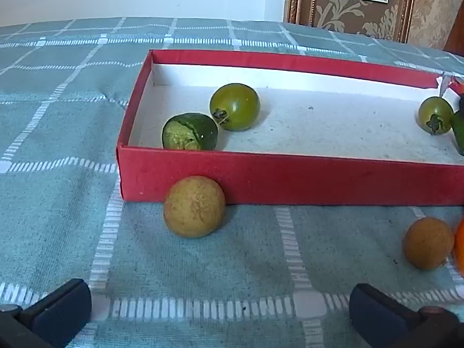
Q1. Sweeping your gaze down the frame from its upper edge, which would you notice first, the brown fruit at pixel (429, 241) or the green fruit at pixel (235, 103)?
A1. The green fruit.

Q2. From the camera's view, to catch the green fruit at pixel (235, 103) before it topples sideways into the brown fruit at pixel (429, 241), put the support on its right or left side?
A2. Right.

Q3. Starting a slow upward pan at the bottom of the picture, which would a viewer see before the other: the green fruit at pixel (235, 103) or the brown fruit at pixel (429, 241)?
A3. The brown fruit.

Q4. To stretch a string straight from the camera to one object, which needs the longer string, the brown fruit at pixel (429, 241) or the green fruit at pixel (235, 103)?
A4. The green fruit.

